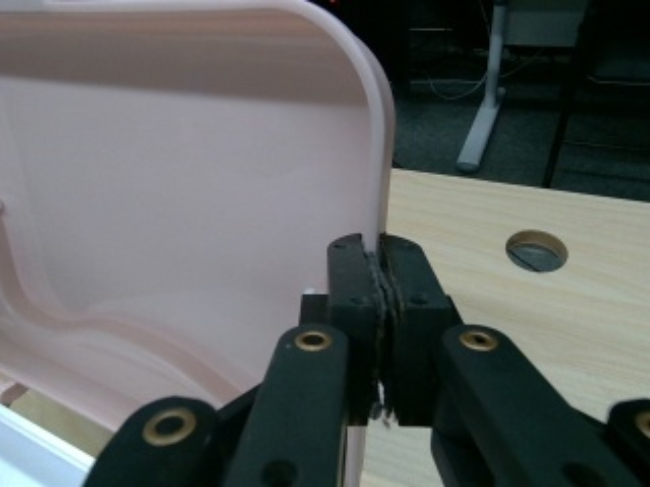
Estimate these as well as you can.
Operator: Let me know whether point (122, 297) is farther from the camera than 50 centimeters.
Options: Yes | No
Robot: No
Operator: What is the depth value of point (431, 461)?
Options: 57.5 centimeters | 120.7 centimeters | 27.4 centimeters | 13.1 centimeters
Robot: 27.4 centimeters
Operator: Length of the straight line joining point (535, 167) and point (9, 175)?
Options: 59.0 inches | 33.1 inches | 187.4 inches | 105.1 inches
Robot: 59.0 inches
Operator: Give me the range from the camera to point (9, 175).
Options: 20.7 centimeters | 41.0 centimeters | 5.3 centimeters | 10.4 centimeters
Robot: 20.7 centimeters
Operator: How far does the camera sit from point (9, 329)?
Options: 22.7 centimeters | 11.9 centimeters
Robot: 22.7 centimeters
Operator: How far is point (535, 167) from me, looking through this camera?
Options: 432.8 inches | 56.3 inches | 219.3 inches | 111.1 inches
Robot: 56.3 inches
